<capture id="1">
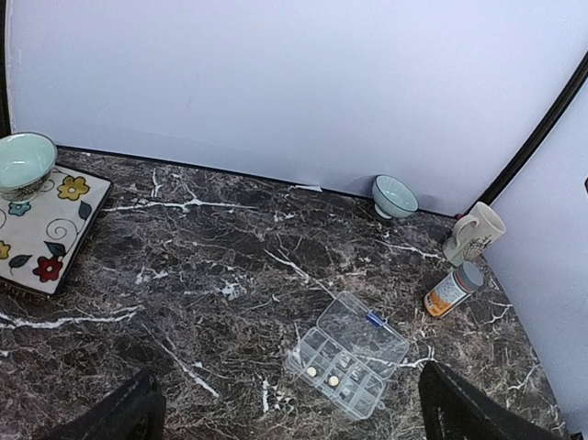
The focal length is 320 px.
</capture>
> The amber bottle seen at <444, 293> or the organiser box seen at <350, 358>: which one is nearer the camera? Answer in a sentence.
Checking the amber bottle seen at <444, 293> against the organiser box seen at <350, 358>, the one with less depth is the organiser box.
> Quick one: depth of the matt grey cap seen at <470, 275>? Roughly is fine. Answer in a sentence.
The distance from the camera to the matt grey cap seen at <470, 275> is 448 mm.
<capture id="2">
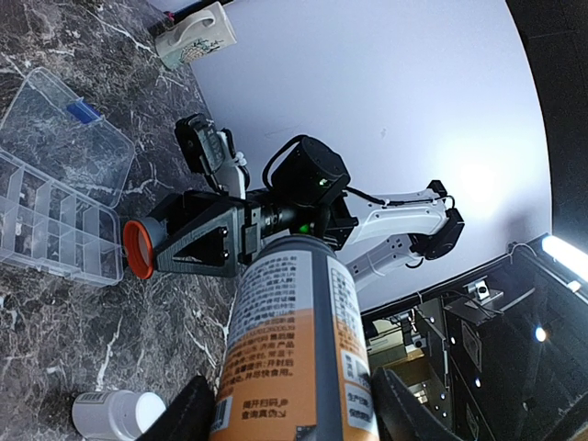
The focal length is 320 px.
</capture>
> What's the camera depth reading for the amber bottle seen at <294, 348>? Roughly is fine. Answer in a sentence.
The depth at the amber bottle seen at <294, 348> is 86 mm.
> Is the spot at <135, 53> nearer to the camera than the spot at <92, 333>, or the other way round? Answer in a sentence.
Between the spot at <92, 333> and the spot at <135, 53>, the one that comes first in depth is the spot at <92, 333>.
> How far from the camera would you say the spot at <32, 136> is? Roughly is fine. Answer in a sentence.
From where the picture was taken, the spot at <32, 136> is about 184 mm away.
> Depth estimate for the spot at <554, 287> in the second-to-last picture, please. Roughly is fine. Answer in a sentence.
The spot at <554, 287> in the second-to-last picture appears at a camera distance of 591 mm.
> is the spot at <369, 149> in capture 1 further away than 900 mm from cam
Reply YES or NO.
NO.
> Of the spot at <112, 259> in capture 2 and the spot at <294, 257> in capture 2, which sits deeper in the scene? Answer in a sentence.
Between the spot at <112, 259> in capture 2 and the spot at <294, 257> in capture 2, the more distant from the lens is the spot at <112, 259> in capture 2.
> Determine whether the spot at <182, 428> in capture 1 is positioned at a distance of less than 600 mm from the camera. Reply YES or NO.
YES.
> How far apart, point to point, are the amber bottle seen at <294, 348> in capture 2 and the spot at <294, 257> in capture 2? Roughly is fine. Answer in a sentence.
The distance separating the amber bottle seen at <294, 348> in capture 2 and the spot at <294, 257> in capture 2 is roughly 44 mm.
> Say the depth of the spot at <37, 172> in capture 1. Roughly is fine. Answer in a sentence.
The spot at <37, 172> in capture 1 lies at roughly 334 mm from the camera.
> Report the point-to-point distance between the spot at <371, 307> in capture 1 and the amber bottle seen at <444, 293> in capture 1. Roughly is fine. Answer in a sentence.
distance from the spot at <371, 307> in capture 1 to the amber bottle seen at <444, 293> in capture 1 is roughly 135 mm
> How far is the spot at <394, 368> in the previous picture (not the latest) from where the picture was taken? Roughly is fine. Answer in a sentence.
The spot at <394, 368> in the previous picture (not the latest) appears at a camera distance of 401 mm.
